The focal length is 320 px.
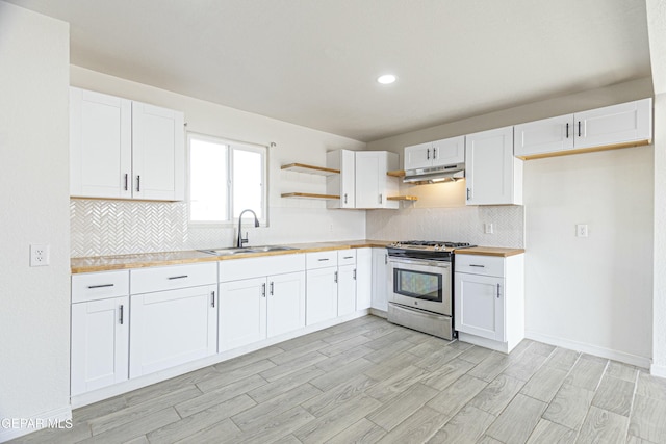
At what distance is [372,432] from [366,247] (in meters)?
2.37

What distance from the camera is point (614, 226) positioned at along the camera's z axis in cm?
284

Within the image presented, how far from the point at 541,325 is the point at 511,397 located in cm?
133

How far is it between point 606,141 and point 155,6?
11.2ft

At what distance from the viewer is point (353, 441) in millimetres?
1826

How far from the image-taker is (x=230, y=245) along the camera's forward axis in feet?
11.5

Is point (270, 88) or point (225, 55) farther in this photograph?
point (270, 88)

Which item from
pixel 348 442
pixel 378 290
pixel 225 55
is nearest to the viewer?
pixel 348 442

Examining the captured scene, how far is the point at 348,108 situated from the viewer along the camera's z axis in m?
3.48

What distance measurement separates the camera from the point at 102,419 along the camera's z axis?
2.01m

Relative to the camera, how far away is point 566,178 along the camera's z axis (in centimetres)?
311

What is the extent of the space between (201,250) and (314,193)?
1646 millimetres

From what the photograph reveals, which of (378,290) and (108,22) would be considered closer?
(108,22)

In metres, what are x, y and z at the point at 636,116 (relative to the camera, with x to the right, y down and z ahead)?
(2.38, -0.82, 2.54)

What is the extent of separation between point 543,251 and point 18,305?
4164 millimetres

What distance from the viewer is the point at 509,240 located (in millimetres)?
3480

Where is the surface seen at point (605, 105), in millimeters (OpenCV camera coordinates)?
(2408, -1032, 2869)

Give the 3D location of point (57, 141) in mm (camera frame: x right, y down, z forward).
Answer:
(-1673, -487, 1971)

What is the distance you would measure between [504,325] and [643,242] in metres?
1.31

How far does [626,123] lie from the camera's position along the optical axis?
258 centimetres

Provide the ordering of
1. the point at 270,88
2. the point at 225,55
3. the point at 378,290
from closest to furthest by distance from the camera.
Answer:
the point at 225,55 < the point at 270,88 < the point at 378,290

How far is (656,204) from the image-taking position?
2564 millimetres

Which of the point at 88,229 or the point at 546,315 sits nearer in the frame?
the point at 88,229
